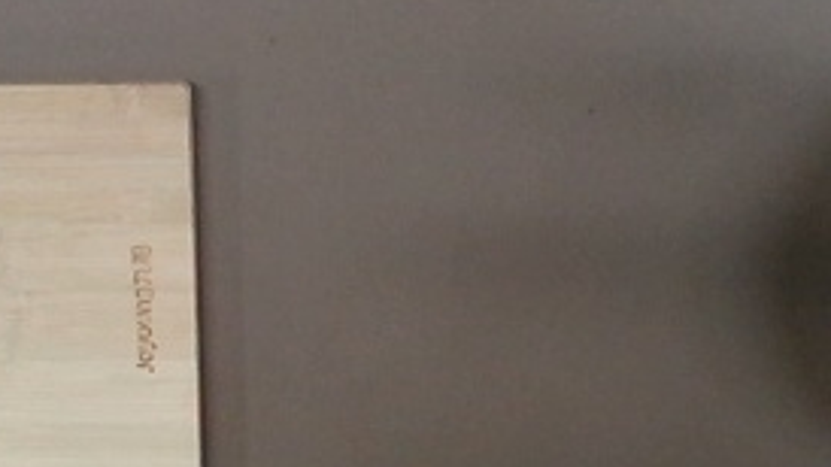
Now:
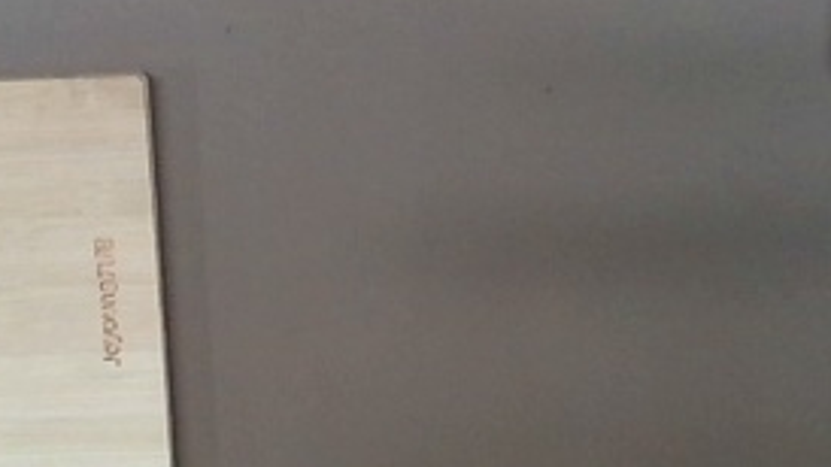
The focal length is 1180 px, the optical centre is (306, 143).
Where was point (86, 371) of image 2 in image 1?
[119, 377]
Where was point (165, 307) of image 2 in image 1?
[200, 316]
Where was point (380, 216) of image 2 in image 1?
[418, 232]
